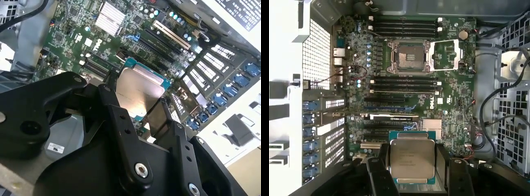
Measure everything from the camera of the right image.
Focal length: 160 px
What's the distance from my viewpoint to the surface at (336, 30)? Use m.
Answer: Close to 0.333 m.
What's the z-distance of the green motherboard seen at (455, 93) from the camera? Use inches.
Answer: It's 14.3 in away.
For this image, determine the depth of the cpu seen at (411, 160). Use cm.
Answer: Approximately 15.5 cm.
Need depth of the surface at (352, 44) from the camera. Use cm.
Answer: About 35.8 cm from the camera.
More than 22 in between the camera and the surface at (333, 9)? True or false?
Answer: False.
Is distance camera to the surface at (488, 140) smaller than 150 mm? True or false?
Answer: False.
